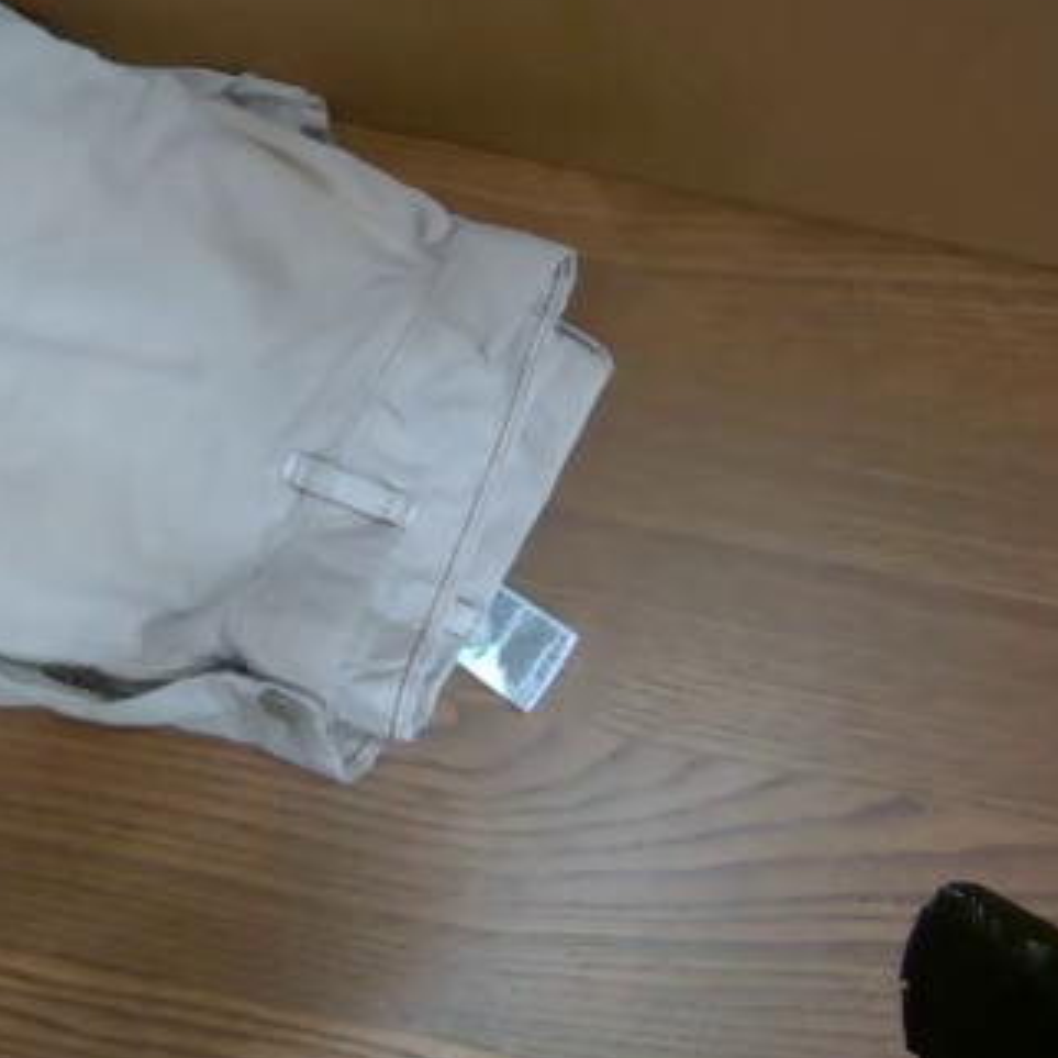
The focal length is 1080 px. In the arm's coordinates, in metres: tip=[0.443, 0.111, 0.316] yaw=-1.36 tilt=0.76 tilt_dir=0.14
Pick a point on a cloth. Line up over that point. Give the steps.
Cloth: pixel (176, 390)
Going straight down, the gripper lands at: (347, 891)
Error right in the image ≈ -0.070 m
Error up in the image ≈ 0.181 m
Image right, in the arm's axes = (cos(yaw), sin(yaw)) = (cos(-1.36), sin(-1.36)) = (0.209, -0.978)
Image up, in the arm's axes = (-sin(yaw), cos(yaw)) = (0.978, 0.209)
Move = error right * image right + error up * image up = -0.070 * (0.209, -0.978) + 0.181 * (0.978, 0.209) = (0.162, 0.106) m
Goal = tip + move = (0.443, 0.111) + (0.162, 0.106) = (0.605, 0.217) m
Distance to move = sqrt(0.162^2 + 0.106^2) = 0.194 m
Lined up before the move (within 0.02 m)? 0.194 >= 0.02, so no
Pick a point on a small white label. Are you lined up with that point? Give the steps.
Small white label: pixel (519, 650)
Going straight down, the gripper lands at: (347, 891)
Error right in the image ≈ 0.066 m
Error up in the image ≈ 0.092 m
Image right, in the arm's axes = (cos(yaw), sin(yaw)) = (cos(-1.36), sin(-1.36)) = (0.209, -0.978)
Image up, in the arm's axes = (-sin(yaw), cos(yaw)) = (0.978, 0.209)
Move = error right * image right + error up * image up = 0.066 * (0.209, -0.978) + 0.092 * (0.978, 0.209) = (0.104, -0.045) m
Goal = tip + move = (0.443, 0.111) + (0.104, -0.045) = (0.547, 0.066) m
Distance to move = sqrt(0.104^2 + (-0.045)^2) = 0.113 m
Lined up (within 0.02 m)? 0.113 >= 0.02, so no
